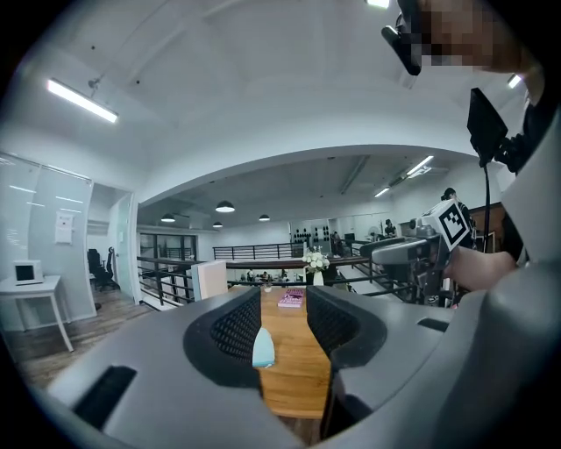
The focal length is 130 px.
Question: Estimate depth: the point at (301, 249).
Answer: 21.7 feet

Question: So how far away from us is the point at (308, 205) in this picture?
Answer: 19.9 feet

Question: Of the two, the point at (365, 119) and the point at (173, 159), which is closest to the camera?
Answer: the point at (365, 119)

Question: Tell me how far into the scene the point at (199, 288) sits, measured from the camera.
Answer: 2.4 feet

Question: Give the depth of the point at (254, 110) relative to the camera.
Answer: 4.9 feet

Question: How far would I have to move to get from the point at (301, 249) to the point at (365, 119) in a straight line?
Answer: 19.7 feet

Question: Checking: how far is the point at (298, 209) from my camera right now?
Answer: 20.1 feet

